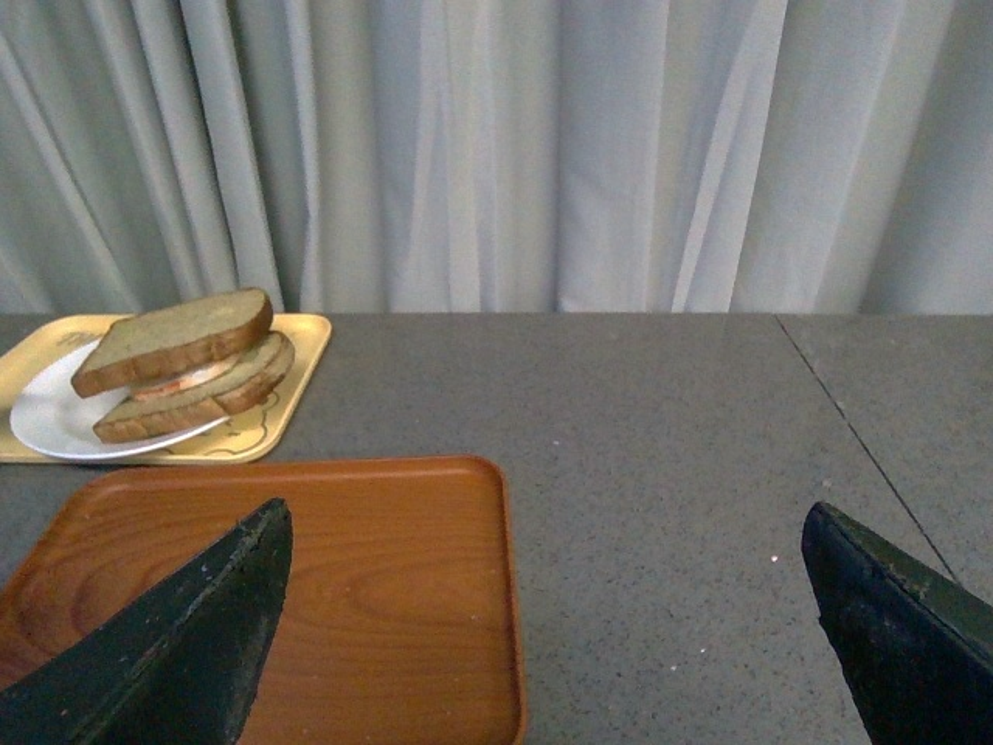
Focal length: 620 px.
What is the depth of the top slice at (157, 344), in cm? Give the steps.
True size: about 14.5 cm
Endpoints: (81, 364), (272, 315)
Size in the image = sqrt((272 - 81)^2 + (364 - 315)^2) = 197 px
Distance = focal length * true size / size in the image = 620 * 14.5 / 197 = 45.6 cm
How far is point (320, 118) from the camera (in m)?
0.575
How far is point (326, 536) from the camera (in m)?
0.413
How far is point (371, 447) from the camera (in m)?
0.494
